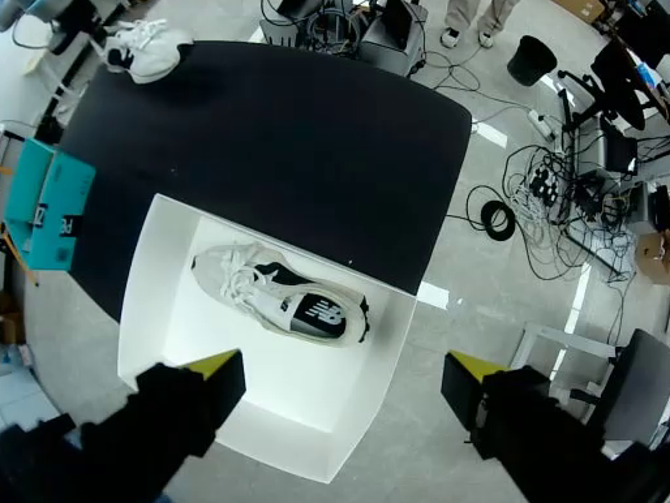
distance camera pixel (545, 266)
Roughly 45.2 inches.
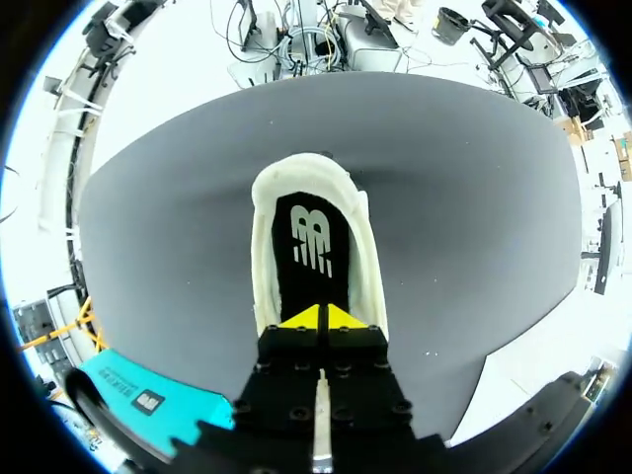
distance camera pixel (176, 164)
Roughly 8.0 inches.
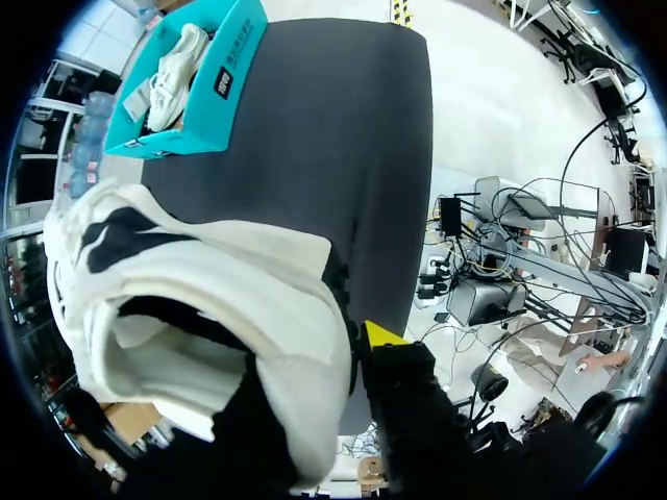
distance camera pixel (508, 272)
Roughly 33.8 inches.
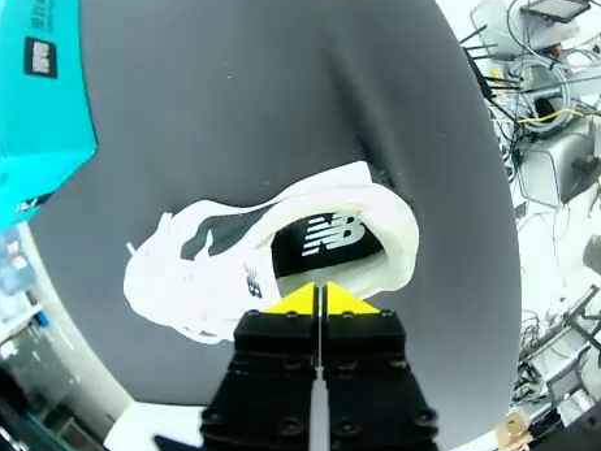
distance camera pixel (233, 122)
Roughly 9.2 inches.
